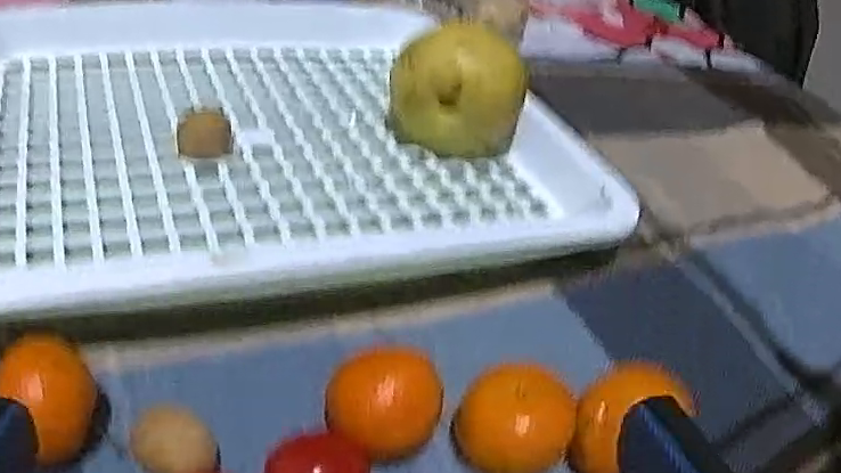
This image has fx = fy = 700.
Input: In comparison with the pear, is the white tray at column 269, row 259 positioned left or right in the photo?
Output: left
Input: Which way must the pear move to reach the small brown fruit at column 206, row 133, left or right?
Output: left
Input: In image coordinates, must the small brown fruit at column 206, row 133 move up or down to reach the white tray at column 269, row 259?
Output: down
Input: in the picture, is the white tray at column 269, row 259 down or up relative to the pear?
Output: down
